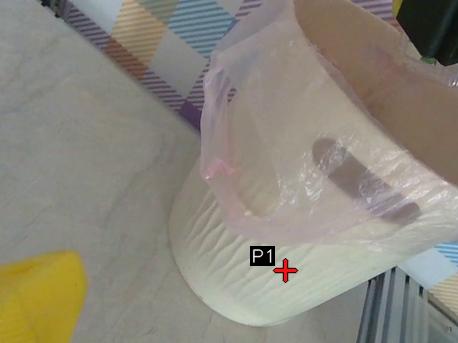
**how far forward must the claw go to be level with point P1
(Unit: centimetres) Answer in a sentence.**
The forward offset of point P1 from the gripper's fingertips along the gripper's pointing direction is 17.7 centimeters.

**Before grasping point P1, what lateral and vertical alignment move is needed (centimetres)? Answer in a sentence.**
For a straight-on approach to point P1, shift the end effector 1.3 centimeters to the right and 18.9 centimeters down.

